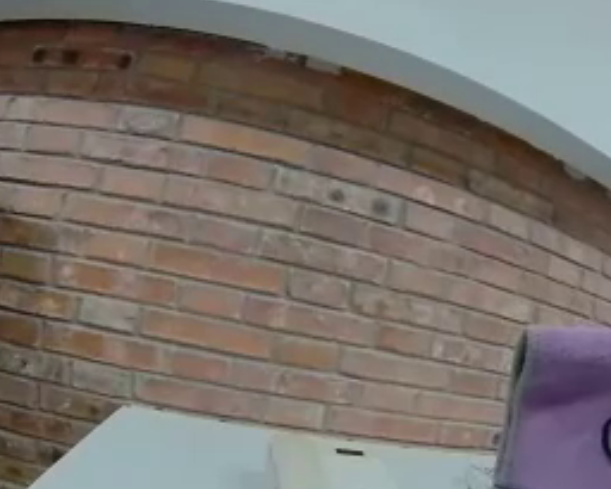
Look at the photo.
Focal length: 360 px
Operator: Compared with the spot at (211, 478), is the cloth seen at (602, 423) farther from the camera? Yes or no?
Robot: no
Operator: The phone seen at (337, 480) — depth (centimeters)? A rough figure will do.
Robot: about 34 cm
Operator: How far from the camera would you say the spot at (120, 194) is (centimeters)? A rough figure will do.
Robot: about 64 cm
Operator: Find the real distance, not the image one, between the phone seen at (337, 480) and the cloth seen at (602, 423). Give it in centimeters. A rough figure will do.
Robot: about 29 cm
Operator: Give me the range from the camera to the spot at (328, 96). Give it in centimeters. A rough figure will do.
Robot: about 70 cm
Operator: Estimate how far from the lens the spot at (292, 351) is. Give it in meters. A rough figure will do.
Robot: about 0.63 m
